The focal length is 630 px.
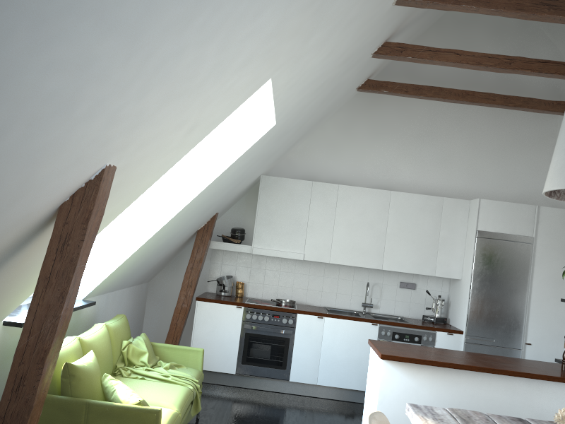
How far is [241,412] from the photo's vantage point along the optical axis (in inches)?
231

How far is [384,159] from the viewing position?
7639 mm

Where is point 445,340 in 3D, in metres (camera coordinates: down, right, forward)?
(1.38, 1.76, 6.78)

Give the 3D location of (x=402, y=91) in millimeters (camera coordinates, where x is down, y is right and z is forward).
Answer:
(-1389, 1380, 7236)

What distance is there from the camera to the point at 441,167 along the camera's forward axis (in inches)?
300

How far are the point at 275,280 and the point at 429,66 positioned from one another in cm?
323

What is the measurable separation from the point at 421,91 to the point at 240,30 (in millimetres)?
4954

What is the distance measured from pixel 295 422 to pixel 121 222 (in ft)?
7.94

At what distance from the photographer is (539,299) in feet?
22.3

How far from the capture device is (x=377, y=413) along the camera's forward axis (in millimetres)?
3283

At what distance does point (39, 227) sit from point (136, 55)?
1.10 meters

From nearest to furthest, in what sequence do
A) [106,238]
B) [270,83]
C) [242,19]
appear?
[242,19] → [270,83] → [106,238]

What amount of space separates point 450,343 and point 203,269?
2.98 meters

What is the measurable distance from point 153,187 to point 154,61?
3005 millimetres

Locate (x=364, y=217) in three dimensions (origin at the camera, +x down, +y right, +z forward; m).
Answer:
(0.06, 0.94, 7.14)

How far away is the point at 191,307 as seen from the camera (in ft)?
23.2

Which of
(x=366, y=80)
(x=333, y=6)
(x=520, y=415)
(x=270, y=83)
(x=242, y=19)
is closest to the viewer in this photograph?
(x=242, y=19)

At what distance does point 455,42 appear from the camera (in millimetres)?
7707

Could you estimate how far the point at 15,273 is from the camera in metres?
3.11

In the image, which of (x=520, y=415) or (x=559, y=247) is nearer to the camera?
(x=520, y=415)

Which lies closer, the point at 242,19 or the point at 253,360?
the point at 242,19

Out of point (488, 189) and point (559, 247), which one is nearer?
point (559, 247)

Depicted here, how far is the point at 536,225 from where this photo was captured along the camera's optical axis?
22.4 ft
